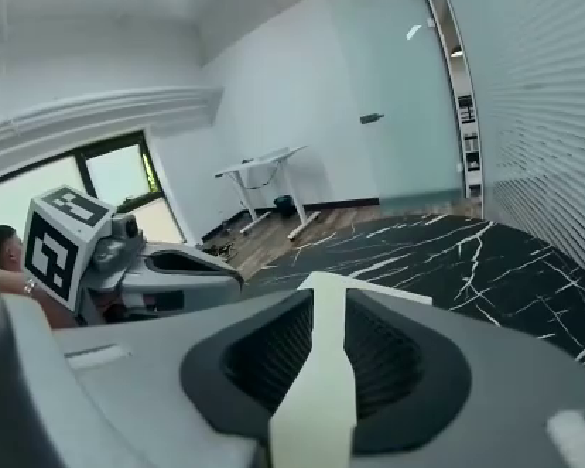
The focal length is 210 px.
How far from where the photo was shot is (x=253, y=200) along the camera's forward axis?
3.348 m

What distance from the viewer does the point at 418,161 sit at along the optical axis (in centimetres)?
170.6

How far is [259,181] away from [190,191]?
992mm

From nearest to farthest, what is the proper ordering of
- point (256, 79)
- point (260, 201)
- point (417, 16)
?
point (417, 16) < point (256, 79) < point (260, 201)

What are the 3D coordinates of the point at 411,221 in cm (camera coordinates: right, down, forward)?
(35.1, -2.6, 57.4)

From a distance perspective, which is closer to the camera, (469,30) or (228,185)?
(469,30)

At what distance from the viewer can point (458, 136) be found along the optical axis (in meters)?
1.411

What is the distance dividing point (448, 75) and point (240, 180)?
8.747 ft

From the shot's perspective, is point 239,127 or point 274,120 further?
point 239,127

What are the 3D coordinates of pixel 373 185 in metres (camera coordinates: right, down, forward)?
(0.877, -0.503, 2.159)

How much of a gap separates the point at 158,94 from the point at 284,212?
218.2cm

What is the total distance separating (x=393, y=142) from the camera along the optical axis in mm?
1728

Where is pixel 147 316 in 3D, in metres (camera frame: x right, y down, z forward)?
(-0.124, 0.074, 0.173)

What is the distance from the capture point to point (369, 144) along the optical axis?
184.8 centimetres

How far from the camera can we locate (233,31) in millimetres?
2045

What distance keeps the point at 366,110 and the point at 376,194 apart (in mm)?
915

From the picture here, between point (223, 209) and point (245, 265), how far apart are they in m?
1.449

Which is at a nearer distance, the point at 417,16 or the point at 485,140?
the point at 485,140

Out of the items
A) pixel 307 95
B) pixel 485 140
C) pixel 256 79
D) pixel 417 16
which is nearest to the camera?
pixel 485 140

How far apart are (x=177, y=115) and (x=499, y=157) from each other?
11.404ft

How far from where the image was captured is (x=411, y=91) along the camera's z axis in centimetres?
139.2

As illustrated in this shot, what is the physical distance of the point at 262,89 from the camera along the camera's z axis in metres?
2.252

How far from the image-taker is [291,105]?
214.9cm
